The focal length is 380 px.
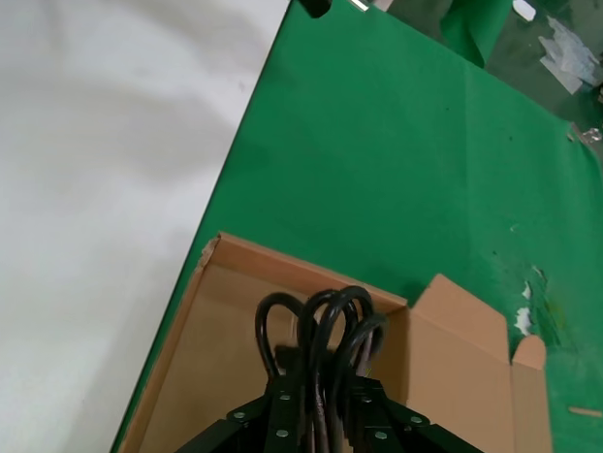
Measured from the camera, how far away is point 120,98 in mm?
356

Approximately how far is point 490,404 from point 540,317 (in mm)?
154

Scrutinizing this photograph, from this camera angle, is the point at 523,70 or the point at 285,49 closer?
the point at 285,49

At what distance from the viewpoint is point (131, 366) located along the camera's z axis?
0.894 ft

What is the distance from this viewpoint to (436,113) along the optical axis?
0.540 metres

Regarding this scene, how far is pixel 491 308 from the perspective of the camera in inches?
15.89

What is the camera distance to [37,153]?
306 millimetres

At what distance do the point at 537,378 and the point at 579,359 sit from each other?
0.278ft

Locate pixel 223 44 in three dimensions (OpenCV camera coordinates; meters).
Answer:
(-0.089, -0.208, 0.435)

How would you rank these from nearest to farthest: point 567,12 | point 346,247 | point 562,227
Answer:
point 346,247 → point 562,227 → point 567,12

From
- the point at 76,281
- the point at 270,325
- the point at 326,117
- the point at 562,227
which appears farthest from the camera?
the point at 562,227

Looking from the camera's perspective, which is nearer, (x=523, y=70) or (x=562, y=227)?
(x=562, y=227)

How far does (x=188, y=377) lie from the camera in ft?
0.936

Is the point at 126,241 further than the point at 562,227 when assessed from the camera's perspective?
No

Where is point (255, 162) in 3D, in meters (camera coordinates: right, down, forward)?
(-0.047, -0.065, 0.388)

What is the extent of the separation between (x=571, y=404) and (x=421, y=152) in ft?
1.126

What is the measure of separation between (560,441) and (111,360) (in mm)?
455

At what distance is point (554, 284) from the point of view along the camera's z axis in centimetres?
49.2

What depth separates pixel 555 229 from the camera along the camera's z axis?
54.1cm

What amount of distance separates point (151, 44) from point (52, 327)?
0.293m

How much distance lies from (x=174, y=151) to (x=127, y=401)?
8.40 inches

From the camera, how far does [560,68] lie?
2363 millimetres

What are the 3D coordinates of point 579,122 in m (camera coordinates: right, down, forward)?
(1.613, -0.603, 2.180)
